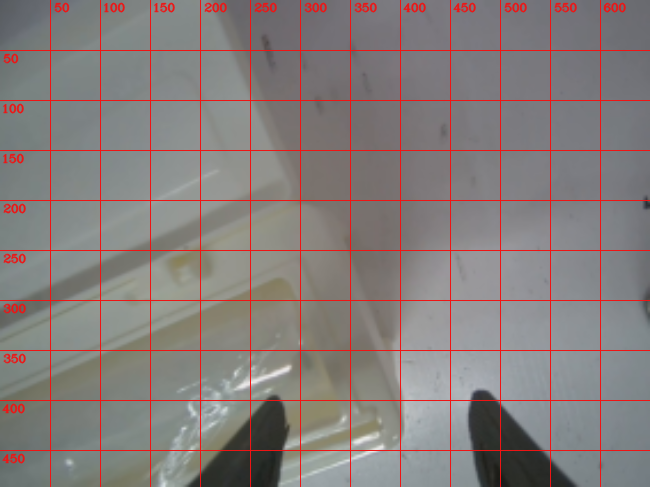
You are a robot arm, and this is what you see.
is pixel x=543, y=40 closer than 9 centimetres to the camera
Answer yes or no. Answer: No
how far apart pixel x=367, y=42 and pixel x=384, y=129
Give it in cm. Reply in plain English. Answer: I'd say 5.1 centimetres.
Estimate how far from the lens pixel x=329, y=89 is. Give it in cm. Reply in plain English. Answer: Looks like 17.5 centimetres.
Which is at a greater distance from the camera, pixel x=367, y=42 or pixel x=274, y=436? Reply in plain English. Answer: It would be pixel x=367, y=42.
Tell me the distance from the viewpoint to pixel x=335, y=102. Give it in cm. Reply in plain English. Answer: Roughly 17.5 centimetres.
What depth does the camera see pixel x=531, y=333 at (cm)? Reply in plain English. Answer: The camera is 16.1 centimetres from pixel x=531, y=333.
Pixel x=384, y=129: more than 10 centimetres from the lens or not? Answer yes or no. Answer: Yes
